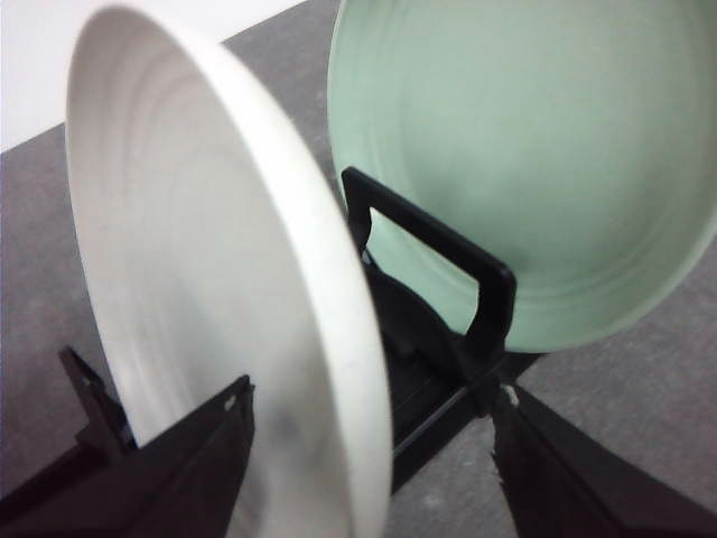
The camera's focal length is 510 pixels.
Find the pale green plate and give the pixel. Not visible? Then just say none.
(538, 168)

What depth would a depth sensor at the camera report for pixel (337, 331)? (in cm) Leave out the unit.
9

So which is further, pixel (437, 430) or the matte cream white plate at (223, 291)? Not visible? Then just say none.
pixel (437, 430)

